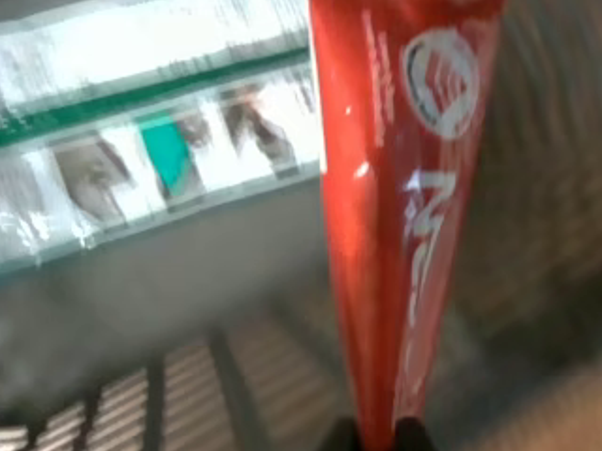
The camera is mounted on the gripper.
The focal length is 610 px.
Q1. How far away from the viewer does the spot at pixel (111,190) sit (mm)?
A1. around 366 millimetres

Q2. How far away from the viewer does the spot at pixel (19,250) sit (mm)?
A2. around 358 millimetres

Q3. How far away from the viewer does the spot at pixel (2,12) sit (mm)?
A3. around 362 millimetres

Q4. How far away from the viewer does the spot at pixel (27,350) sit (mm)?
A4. around 365 millimetres

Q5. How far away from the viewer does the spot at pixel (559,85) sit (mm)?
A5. around 459 millimetres

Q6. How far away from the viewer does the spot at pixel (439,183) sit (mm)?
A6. around 94 millimetres

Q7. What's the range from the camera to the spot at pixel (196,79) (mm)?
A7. around 377 millimetres

